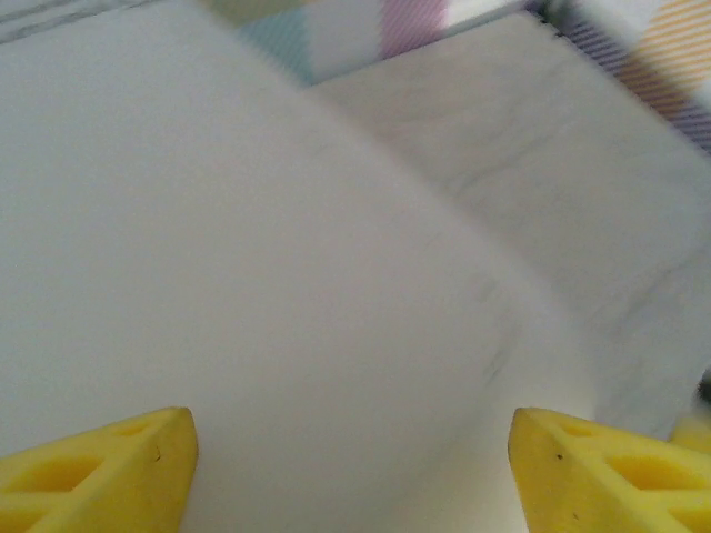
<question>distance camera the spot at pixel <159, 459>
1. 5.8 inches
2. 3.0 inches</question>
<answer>2.</answer>
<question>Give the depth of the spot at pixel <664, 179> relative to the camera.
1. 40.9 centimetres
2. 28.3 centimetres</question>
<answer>1.</answer>
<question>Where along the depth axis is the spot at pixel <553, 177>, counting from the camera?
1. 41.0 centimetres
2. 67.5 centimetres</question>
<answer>1.</answer>
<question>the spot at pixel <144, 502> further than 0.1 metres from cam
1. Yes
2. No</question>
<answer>2.</answer>
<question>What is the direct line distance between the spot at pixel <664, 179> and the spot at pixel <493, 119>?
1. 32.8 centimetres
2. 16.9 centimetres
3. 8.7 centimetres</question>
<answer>2.</answer>
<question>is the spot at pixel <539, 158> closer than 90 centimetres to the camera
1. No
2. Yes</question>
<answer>2.</answer>
